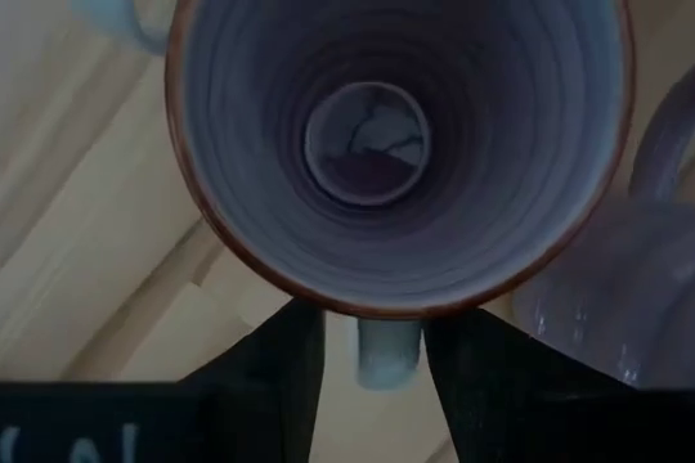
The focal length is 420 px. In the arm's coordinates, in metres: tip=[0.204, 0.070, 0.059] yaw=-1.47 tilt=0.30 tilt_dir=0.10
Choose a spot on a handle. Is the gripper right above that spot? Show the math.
Handle: pixel (117, 19)
Spot straight below the gripper: (380, 307)
Gap right in the picture ≈ -0.101 m
Gap up in the picture ≈ 0.105 m
Picture right, in the arm's axes = (cos(yaw), sin(yaw)) = (cos(-1.47), sin(-1.47)) = (0.101, -0.995)
Picture up, in the arm's axes = (-sin(yaw), cos(yaw)) = (0.995, 0.101)
Move = gap right · picture right + gap up · picture up = -0.101 · (0.101, -0.995) + 0.105 · (0.995, 0.101) = (0.094, 0.111) m
Goal = tip + move = (0.204, 0.070) + (0.094, 0.111) = (0.298, 0.181) m
Length of the move = √(0.094² + 0.111²) = 0.145 m
Lined up (within 0.02 m)? 0.145 ≥ 0.02, so no
